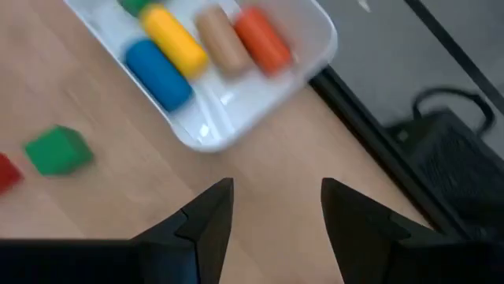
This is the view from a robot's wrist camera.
1. How far to the left or right of where the gripper is pointing is the green cube seen at <57, 150> in inches? Digits only. Use signs: + is right.
-6.5
